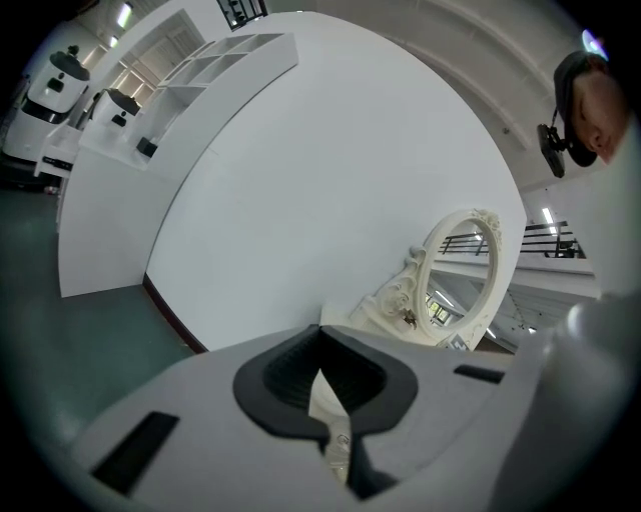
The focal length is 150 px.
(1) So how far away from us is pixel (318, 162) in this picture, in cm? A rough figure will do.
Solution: 62 centimetres
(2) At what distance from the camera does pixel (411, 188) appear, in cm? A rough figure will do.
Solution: 60 centimetres
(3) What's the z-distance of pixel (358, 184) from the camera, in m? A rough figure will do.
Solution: 0.61 metres
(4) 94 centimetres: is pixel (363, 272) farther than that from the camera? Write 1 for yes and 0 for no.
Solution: 0
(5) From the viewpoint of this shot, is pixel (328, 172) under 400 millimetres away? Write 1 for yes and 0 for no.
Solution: 0
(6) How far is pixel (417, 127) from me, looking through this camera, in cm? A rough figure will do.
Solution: 58 centimetres
